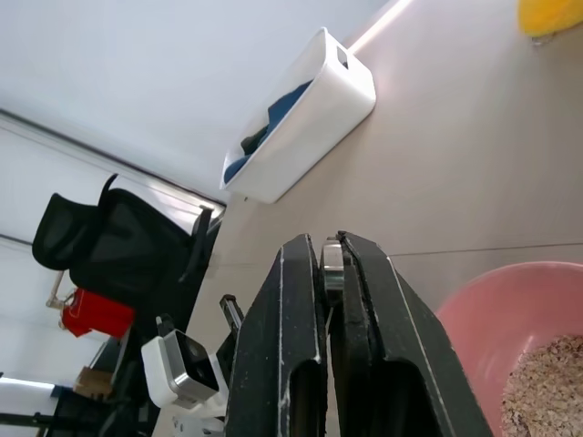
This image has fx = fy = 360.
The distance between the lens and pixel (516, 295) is 7.6 inches.
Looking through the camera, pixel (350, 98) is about 16.9 inches away.
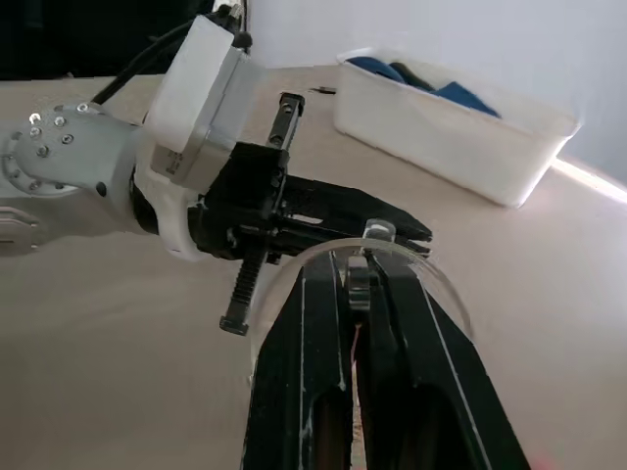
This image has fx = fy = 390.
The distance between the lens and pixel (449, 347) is 2.4 inches.
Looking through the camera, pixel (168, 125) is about 4.8 inches away.
